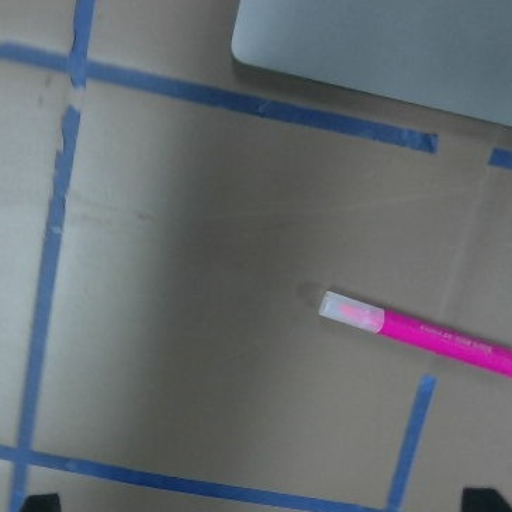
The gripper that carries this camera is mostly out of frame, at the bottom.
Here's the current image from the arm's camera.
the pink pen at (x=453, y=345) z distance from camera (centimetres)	39.2
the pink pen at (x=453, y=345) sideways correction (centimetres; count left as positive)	-13.4
